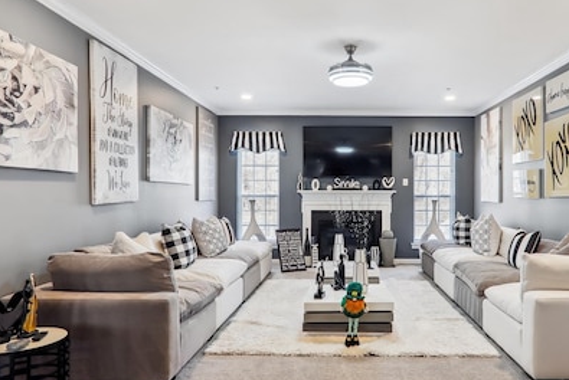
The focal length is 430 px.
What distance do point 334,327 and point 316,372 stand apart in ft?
2.66

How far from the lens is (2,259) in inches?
121

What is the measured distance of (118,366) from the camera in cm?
288

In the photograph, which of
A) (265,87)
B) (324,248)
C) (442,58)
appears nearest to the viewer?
(442,58)

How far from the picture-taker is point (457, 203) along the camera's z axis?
739 centimetres

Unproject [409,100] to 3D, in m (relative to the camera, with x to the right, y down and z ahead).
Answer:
(1.97, -1.40, 6.48)

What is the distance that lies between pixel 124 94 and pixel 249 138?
334 cm

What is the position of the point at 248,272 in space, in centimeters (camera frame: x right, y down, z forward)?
(-40, 99, 519)

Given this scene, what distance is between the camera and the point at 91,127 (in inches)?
157

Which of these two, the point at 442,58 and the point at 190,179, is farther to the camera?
the point at 190,179

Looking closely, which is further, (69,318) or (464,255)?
(464,255)

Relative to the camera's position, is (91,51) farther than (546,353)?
Yes

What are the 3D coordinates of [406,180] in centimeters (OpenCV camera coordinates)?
(222, -17, 746)

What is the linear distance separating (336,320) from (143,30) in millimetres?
3095

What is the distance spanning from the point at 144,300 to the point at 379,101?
4923 millimetres

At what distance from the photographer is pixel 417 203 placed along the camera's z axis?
755cm

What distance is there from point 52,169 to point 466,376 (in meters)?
3.35

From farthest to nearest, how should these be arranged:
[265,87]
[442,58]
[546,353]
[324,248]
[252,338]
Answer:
1. [324,248]
2. [265,87]
3. [442,58]
4. [252,338]
5. [546,353]

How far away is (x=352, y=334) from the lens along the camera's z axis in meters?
3.47

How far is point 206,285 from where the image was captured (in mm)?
3770

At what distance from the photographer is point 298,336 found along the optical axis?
372cm

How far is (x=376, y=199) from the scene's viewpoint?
7330 mm

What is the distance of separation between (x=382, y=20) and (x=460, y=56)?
1.35m
